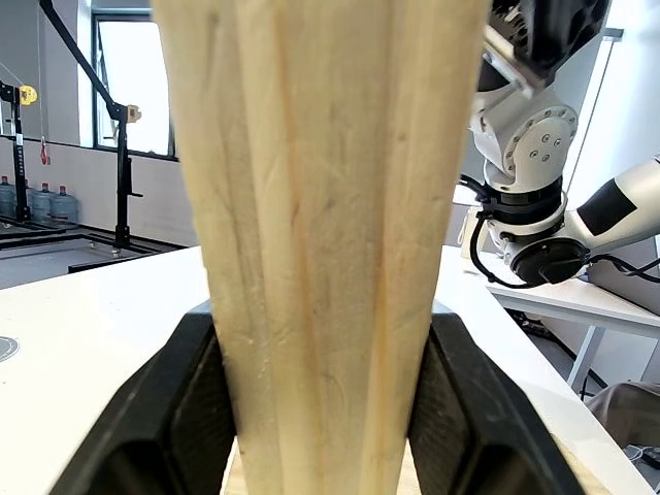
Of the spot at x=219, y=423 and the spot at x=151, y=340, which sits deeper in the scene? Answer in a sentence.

The spot at x=151, y=340 is further away.

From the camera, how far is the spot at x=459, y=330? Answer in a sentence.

The spot at x=459, y=330 sits about 0.069 m away.

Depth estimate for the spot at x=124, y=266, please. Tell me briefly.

Maybe 0.531 m.

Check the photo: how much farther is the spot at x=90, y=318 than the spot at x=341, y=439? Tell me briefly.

0.284 m farther.

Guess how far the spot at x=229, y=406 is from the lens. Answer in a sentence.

Its depth is about 0.072 m.

